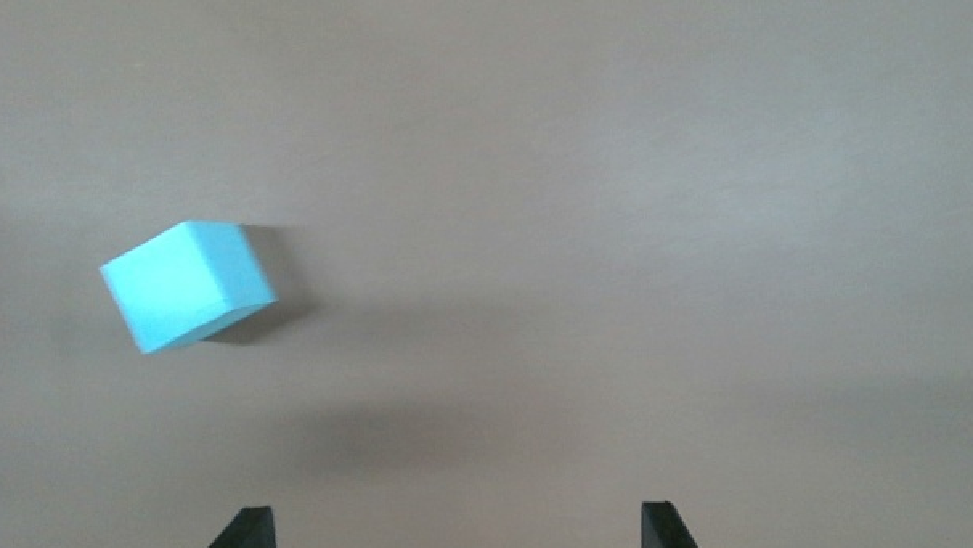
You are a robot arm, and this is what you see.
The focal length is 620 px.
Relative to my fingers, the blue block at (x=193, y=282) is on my left.
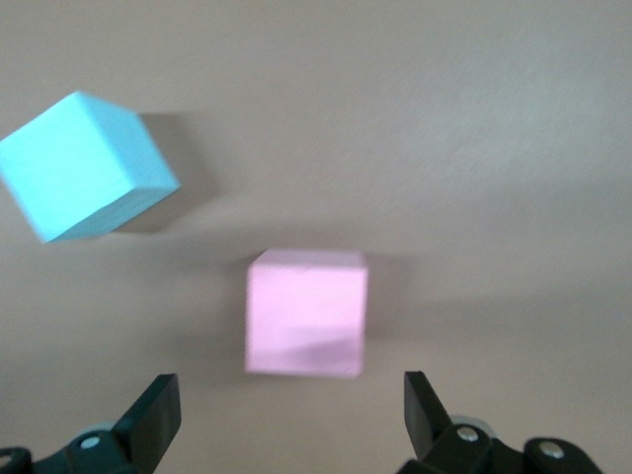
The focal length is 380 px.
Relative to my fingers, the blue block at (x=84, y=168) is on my left.
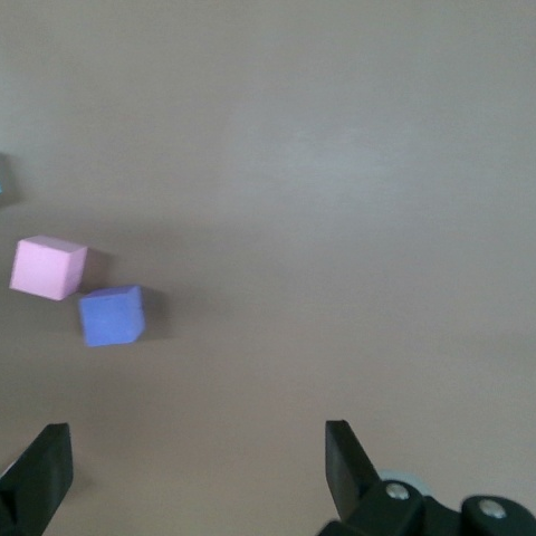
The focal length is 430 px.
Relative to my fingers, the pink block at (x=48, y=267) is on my left.
